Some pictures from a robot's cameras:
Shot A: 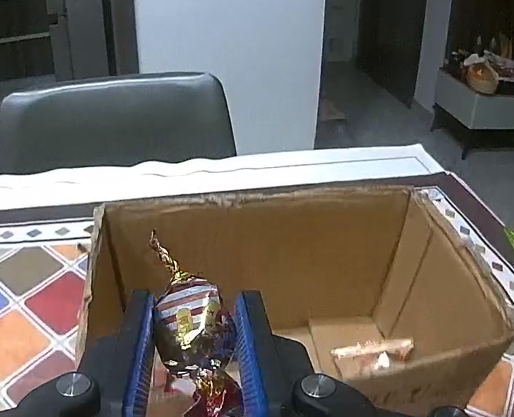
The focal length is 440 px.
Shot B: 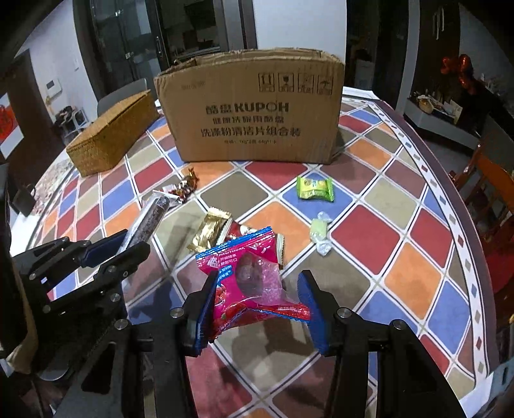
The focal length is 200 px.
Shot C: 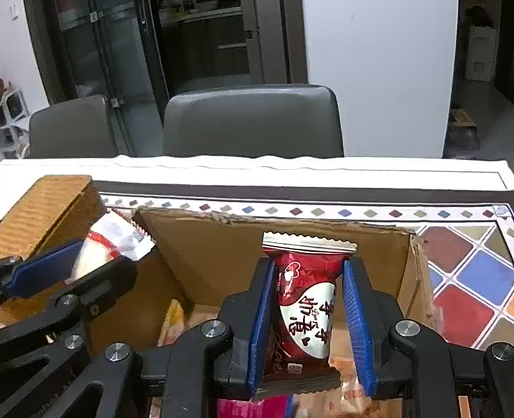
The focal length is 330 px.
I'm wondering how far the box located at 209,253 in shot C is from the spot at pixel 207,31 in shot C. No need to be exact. 333cm
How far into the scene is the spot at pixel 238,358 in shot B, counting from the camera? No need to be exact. 14cm
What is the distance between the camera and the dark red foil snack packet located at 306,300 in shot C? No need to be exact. 11cm
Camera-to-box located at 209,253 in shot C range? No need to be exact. 28cm
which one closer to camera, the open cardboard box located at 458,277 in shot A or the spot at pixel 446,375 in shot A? the spot at pixel 446,375 in shot A
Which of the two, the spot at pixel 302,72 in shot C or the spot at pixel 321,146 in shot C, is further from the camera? the spot at pixel 302,72 in shot C
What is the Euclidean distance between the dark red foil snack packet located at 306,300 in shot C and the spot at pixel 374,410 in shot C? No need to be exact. 18cm
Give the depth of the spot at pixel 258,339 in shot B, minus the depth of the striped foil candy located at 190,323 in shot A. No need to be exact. 4cm
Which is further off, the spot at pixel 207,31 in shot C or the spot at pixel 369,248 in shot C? the spot at pixel 207,31 in shot C
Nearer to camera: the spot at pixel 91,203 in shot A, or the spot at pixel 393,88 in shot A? the spot at pixel 91,203 in shot A
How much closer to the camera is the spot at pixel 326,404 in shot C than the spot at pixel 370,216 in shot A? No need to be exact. 10cm
